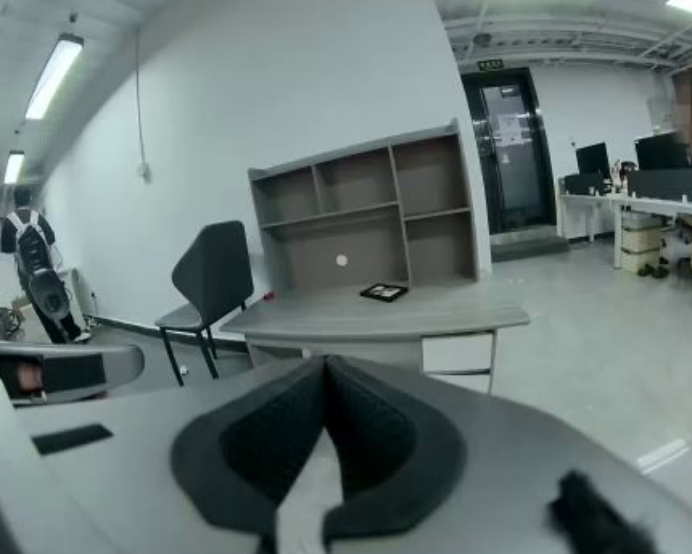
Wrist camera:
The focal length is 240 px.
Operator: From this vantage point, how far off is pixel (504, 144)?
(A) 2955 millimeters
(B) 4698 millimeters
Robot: (A)
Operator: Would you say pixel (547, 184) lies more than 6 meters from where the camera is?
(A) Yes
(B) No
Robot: (B)
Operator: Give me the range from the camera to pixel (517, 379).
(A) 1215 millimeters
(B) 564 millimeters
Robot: (A)
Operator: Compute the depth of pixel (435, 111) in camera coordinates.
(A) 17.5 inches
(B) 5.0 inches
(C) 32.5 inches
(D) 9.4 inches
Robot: (C)
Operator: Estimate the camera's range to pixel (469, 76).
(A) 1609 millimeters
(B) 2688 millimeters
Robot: (B)
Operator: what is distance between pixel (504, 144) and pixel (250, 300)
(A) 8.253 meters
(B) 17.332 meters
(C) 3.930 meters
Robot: (C)
